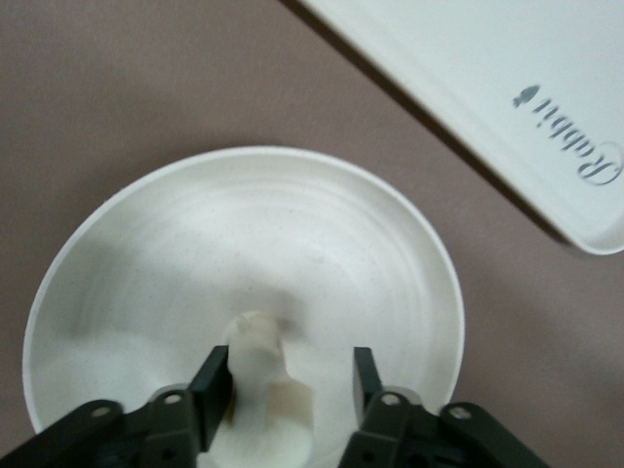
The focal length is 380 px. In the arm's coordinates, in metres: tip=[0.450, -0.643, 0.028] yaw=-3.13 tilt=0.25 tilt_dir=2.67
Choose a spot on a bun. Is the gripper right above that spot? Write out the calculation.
Bun: at (254, 370)
Spot straight below the gripper: (291, 381)
Error right in the image ≈ -0.016 m
Error up in the image ≈ 0.019 m
Image right, in the arm's axes = (cos(yaw), sin(yaw)) = (cos(-3.13), sin(-3.13)) = (-1.000, -0.012)
Image up, in the arm's axes = (-sin(yaw), cos(yaw)) = (0.012, -1.000)
Move = error right × image right + error up × image up = -0.016 × (-1.000, -0.012) + 0.019 × (0.012, -1.000) = (0.016, -0.019) m
Goal = tip + move = (0.450, -0.643) + (0.016, -0.019) = (0.466, -0.662) m
Length of the move = √(0.016² + (-0.019)²) = 0.025 m
Lined up (within 0.02 m)? 0.025 ≥ 0.02, so no
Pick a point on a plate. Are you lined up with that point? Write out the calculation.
Plate: at (292, 225)
Spot straight below the gripper: (291, 381)
Error right in the image ≈ 0.007 m
Error up in the image ≈ 0.065 m
Image right, in the arm's axes = (cos(yaw), sin(yaw)) = (cos(-3.13), sin(-3.13)) = (-1.000, -0.012)
Image up, in the arm's axes = (-sin(yaw), cos(yaw)) = (0.012, -1.000)
Move = error right × image right + error up × image up = 0.007 × (-1.000, -0.012) + 0.065 × (0.012, -1.000) = (-0.006, -0.065) m
Goal = tip + move = (0.450, -0.643) + (-0.006, -0.065) = (0.444, -0.708) m
Length of the move = √((-0.006)² + (-0.065)²) = 0.065 m
Lined up (within 0.02 m)? 0.065 ≥ 0.02, so no
